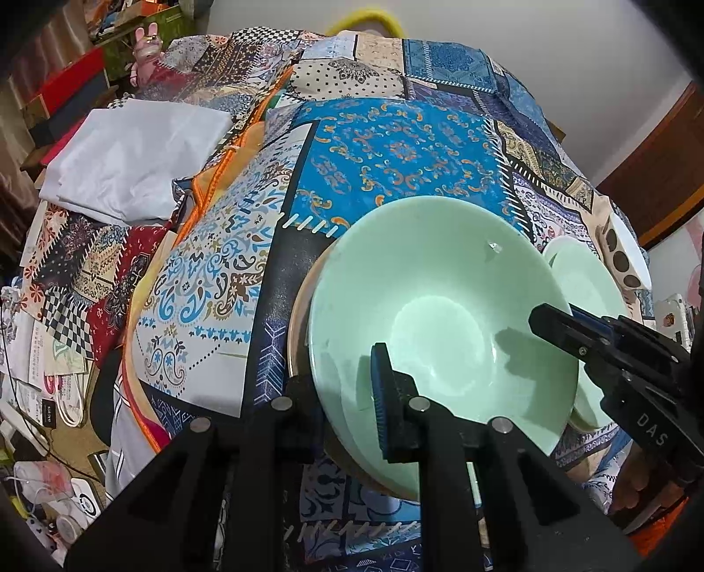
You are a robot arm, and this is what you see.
The real-world distance between point x=206, y=153 and point x=453, y=345 is approximately 47 cm.
Of point x=497, y=265 and point x=371, y=81, the more distant from the viewpoint is point x=371, y=81.
Looking through the camera, point x=464, y=384 is about 14 cm away.
The depth of point x=257, y=117 is 37 cm.
Point x=497, y=404 sits 13 cm from the camera.
Of point x=453, y=345 and point x=206, y=153, the more distant from the viewpoint is point x=206, y=153.
